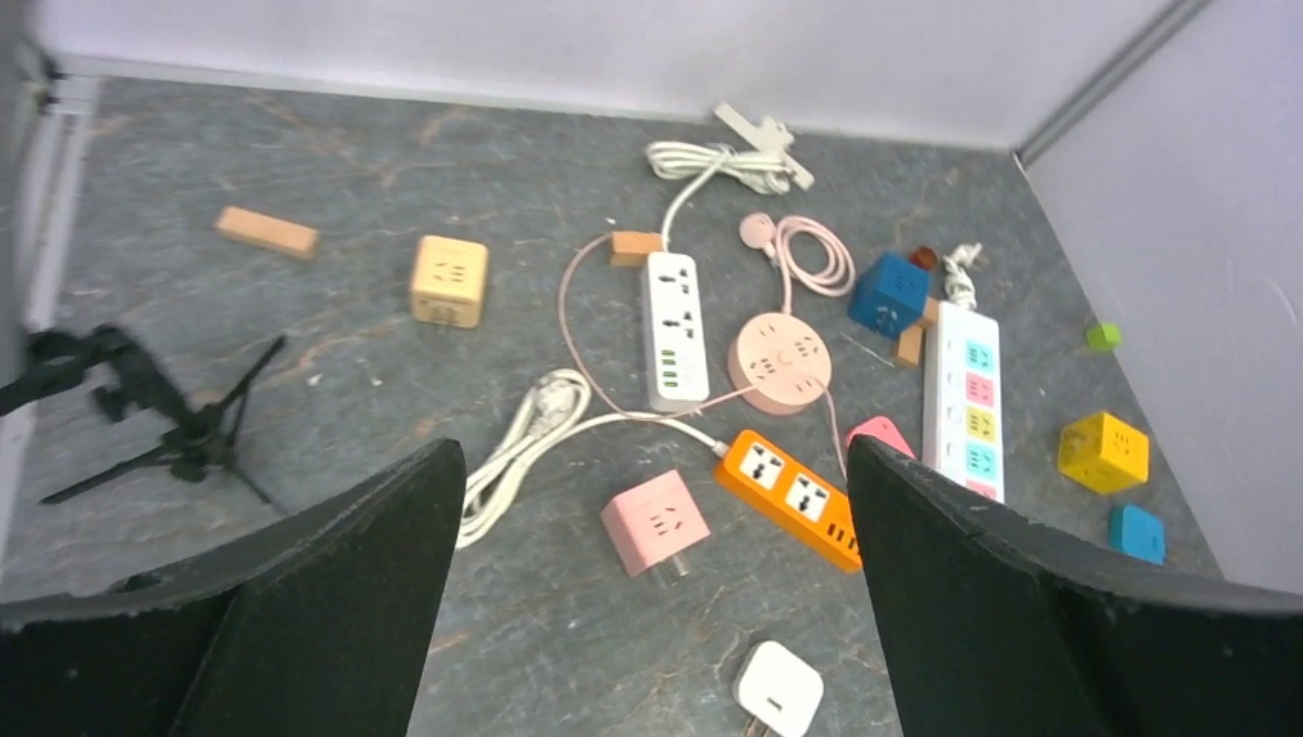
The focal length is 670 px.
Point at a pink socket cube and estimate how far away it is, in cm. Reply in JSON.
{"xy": [653, 521], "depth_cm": 51.2}
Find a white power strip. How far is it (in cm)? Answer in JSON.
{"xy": [961, 384], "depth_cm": 70.2}
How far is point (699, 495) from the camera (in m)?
0.596
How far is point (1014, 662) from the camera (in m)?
0.080
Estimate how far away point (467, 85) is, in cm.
71.4
